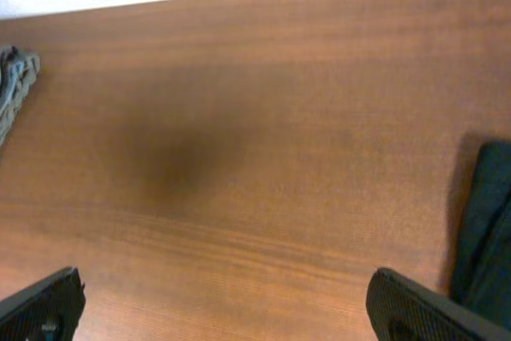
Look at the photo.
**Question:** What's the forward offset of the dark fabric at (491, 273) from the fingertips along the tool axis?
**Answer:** About 12.6 centimetres along the axis.

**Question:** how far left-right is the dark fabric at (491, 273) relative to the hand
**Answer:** Approximately 22.2 centimetres to the right.

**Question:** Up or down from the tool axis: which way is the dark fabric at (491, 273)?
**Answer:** You'd move down.

